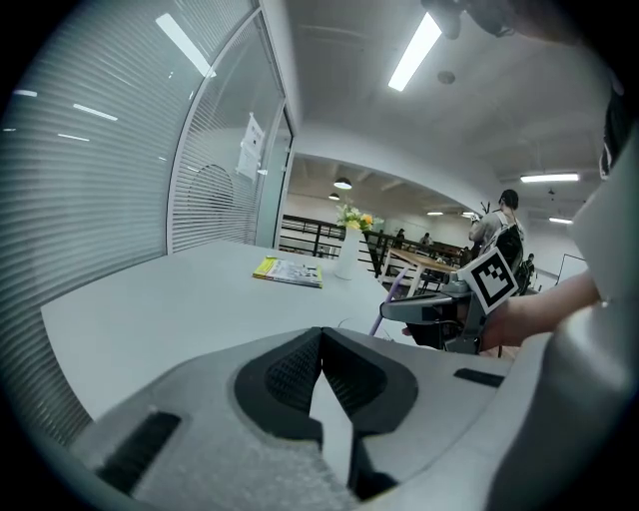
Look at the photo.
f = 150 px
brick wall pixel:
Not in the image
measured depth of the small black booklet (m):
Not in this picture
